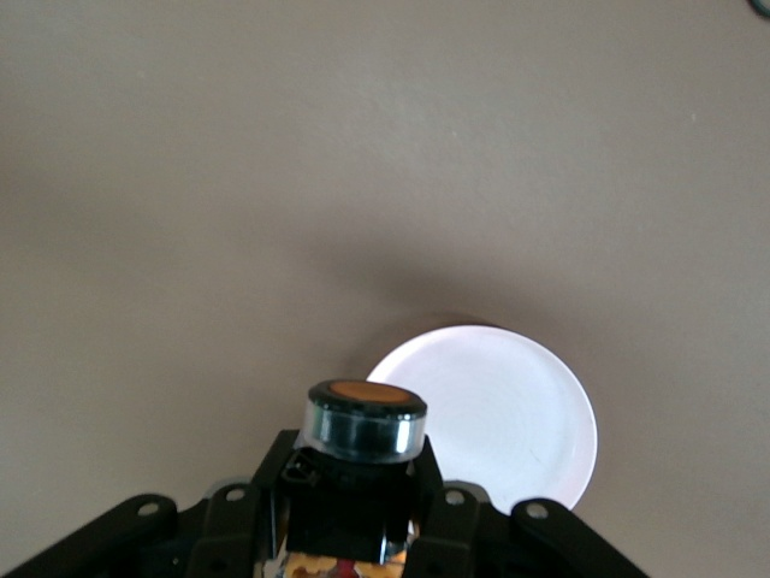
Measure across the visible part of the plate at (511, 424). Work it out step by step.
Physical size: about 17.8 cm
Opposite edges: (435, 330), (571, 507)
Size in the image = sqrt((571 - 435)^2 + (507 - 330)^2) = 223 px
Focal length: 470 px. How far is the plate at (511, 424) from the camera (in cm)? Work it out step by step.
Distance from the camera = focal length * physical size / size in the image = 470 * 17.8 / 223 = 37.5 cm
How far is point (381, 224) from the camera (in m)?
0.35
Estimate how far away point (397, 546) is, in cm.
13.0
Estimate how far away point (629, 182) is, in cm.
32.6
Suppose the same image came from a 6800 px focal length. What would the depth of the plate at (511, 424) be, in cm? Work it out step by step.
Distance from the camera = focal length * physical size / size in the image = 6800 * 17.8 / 223 = 542.8 cm
